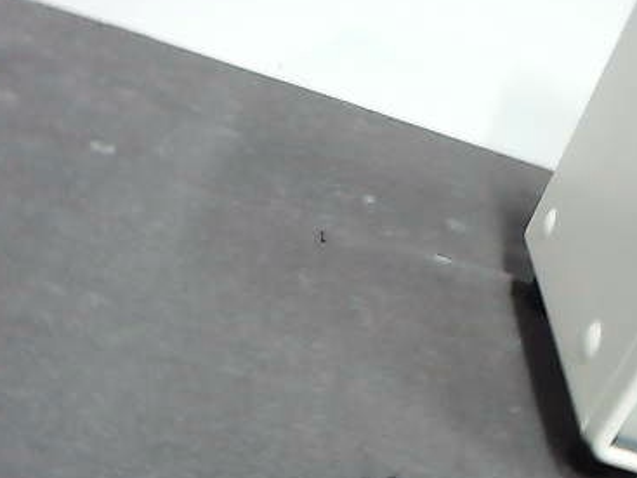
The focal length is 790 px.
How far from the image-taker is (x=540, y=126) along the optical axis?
733mm

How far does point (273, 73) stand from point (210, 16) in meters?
0.070

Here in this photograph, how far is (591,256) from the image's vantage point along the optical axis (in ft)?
1.244

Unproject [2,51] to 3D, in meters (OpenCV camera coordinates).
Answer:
(-0.220, -0.130, 0.591)

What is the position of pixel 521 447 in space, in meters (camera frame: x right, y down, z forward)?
(0.094, 0.096, 0.352)

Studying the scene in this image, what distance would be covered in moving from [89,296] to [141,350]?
41 mm

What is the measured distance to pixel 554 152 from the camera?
0.743 m

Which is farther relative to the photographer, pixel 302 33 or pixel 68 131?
pixel 302 33

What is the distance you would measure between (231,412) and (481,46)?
0.489 meters

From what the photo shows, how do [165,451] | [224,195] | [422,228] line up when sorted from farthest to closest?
[422,228] > [224,195] > [165,451]

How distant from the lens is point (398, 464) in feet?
1.046

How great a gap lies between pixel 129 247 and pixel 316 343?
4.27 inches

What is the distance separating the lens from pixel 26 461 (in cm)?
27.1

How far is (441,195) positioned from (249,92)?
19.0cm

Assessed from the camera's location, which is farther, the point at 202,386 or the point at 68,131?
the point at 68,131

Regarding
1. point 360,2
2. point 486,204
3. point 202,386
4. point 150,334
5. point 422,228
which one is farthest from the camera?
point 360,2

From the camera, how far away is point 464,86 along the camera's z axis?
2.375ft

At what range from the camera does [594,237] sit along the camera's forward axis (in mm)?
383

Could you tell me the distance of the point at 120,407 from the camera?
0.306 meters

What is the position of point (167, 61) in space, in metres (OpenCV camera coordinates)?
(-0.123, -0.145, 0.681)

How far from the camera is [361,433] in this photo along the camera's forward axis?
0.330 metres

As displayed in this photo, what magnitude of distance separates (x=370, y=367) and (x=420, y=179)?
0.889ft

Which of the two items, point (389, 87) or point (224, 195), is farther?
point (389, 87)
